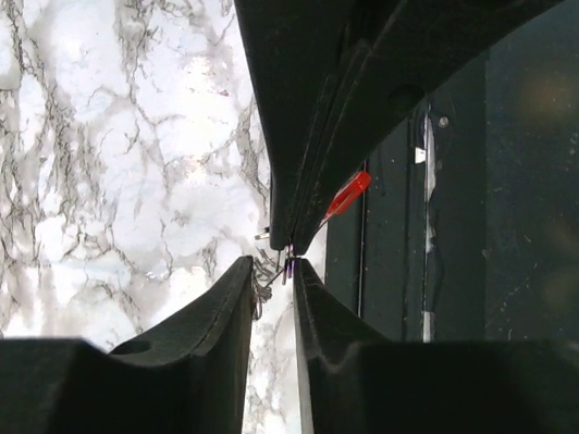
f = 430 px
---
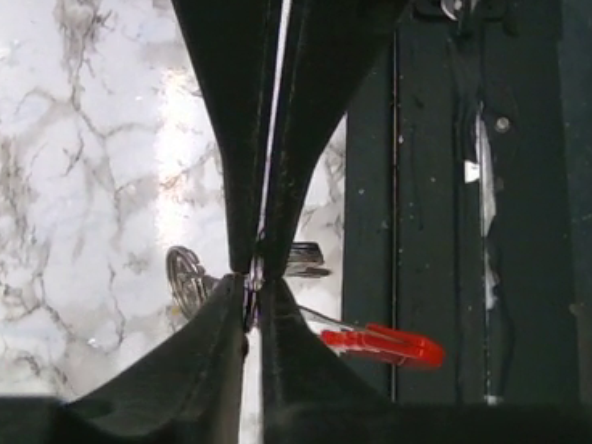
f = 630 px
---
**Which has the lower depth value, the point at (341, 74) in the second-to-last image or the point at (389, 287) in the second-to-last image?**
The point at (341, 74) in the second-to-last image

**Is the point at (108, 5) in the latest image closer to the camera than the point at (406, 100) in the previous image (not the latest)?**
Nope

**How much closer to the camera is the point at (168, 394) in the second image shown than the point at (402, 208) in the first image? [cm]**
34.6 cm

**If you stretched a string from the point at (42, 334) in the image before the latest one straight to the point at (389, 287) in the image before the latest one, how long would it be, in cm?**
32.8 cm

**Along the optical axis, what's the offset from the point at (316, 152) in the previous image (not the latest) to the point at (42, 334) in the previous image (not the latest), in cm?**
28.3 cm

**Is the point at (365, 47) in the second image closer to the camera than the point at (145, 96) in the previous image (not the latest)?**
Yep

